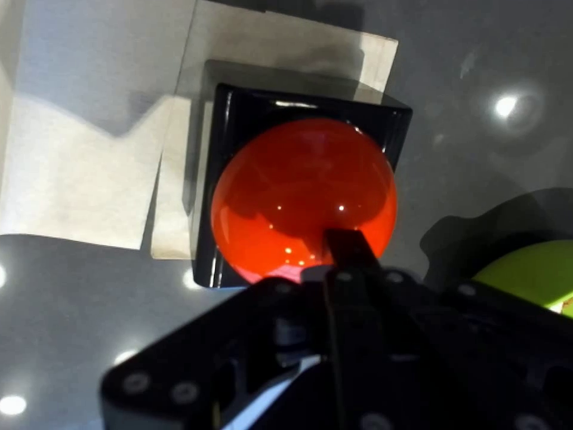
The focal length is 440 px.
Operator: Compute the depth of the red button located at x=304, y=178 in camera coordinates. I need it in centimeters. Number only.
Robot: 17.4
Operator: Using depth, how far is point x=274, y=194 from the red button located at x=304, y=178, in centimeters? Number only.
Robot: 1.3
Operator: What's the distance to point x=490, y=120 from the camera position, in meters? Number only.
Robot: 0.310
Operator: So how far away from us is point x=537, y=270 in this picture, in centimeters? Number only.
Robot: 31.4
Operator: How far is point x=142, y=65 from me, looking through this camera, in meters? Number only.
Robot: 0.238
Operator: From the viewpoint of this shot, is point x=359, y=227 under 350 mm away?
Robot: Yes
